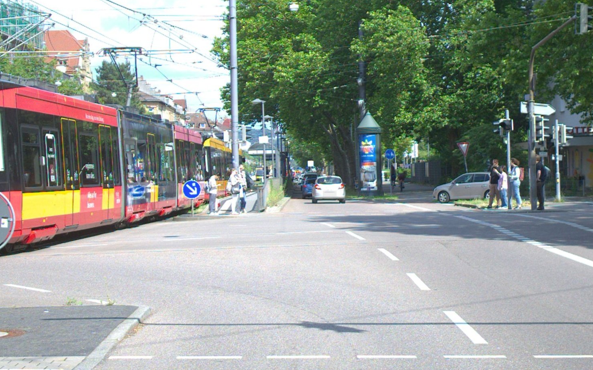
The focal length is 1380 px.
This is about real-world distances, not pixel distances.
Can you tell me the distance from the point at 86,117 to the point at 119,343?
800 inches

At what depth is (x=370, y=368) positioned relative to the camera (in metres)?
10.3

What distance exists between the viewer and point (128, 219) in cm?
3648

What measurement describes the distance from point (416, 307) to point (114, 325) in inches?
157

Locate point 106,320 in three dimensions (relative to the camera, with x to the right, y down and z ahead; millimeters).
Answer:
(-1791, 1269, 12968)

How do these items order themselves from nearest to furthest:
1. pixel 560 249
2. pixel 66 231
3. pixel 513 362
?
pixel 513 362
pixel 560 249
pixel 66 231

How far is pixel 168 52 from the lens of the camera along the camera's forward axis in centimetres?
5049

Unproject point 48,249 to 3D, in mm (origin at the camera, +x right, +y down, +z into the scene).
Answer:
(-4958, 1290, 27598)

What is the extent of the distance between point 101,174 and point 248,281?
13613mm

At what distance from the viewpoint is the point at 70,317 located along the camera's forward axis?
44.2 ft

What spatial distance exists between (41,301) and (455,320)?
533 centimetres

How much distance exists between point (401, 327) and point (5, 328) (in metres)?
3.70

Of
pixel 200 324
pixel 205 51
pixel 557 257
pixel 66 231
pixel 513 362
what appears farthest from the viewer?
pixel 205 51

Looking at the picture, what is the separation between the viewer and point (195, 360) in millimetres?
10744

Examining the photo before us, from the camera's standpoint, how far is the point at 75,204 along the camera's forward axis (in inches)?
1166

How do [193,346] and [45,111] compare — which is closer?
[193,346]

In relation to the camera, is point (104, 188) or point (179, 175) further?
point (179, 175)

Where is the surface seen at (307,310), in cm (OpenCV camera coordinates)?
(12, 135, 1489)

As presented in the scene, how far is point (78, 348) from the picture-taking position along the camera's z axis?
37.1 feet

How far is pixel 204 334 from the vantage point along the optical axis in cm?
1251

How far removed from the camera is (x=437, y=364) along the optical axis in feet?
34.6

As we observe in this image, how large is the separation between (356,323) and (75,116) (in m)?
17.7

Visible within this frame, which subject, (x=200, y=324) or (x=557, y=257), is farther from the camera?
(x=557, y=257)
